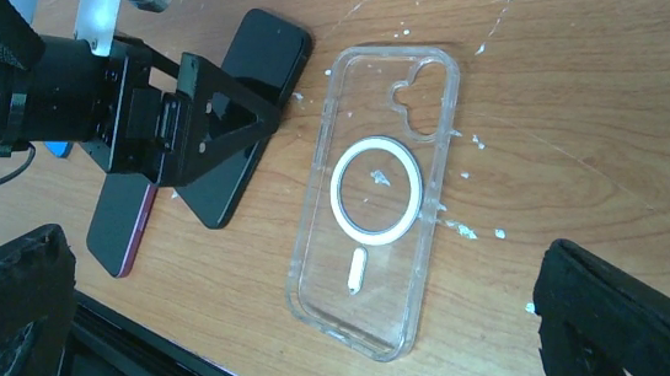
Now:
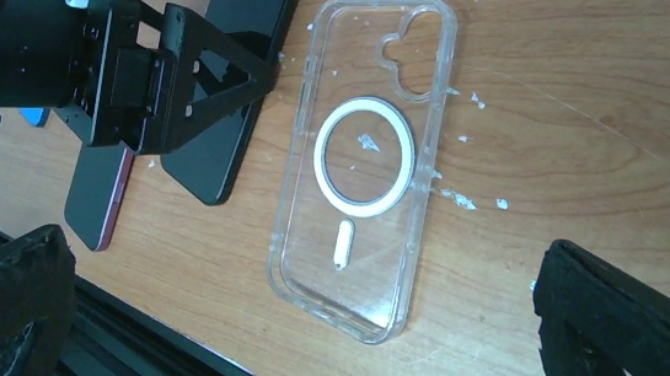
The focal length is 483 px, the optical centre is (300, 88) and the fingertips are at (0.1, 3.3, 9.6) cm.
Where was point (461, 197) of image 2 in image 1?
[464, 228]
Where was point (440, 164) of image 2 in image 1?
[445, 197]
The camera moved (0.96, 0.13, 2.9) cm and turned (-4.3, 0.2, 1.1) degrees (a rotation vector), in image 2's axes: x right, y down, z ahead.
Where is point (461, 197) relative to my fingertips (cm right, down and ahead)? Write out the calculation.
Same point in image 1: (464, 228)
Lens distortion: small
With the camera's turn undone = (464, 228) rotated by (4.3, -0.2, -1.1) degrees = (461, 186)
Parallax in y = 186 - 197 = -11 px
Pixels from centre = 186 - 88 = 98 px
Depth = (focal length * move down - pixels from centre * move ahead) / parallax = (483 * 0.13 - 98 * 2.9) / (-11) = (62.79 - 284.2) / (-11) = -221.41 / (-11) = 20.1 cm
Right of the camera = (x - centre x) * depth / focal length = (461 - 300) * 20.1 / 483 = 6.7 cm
Down from the camera = (y - centre y) * depth / focal length = (197 - 88) * 20.1 / 483 = 4.5 cm
From the fingertips = (right, down, depth) - fingertips = (6.7, 4.5, 20.1) - (0.1, 3.3, 9.6) = (6.6, 1.2, 10.5) cm
Between the fingers? no
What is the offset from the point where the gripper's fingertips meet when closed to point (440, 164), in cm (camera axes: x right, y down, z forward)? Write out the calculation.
Same point in image 1: (445, 197)
Lens distortion: small
With the camera's turn undone = (445, 197) rotated by (4.3, -0.2, -1.1) degrees = (443, 157)
Parallax in y = 157 - 164 = -7 px, too small to triangulate
Depth ~ 20.4 cm
Right of the camera = (x - centre x) * depth / focal length = (440 - 300) * 20.4 / 483 = 5.9 cm
Down from the camera = (y - centre y) * depth / focal length = (164 - 88) * 20.4 / 483 = 3.2 cm
From the fingertips = (right, down, depth) - fingertips = (5.9, 3.2, 20.4) - (0.1, 3.3, 9.6) = (5.8, -0.1, 10.8) cm
Between the fingers? no
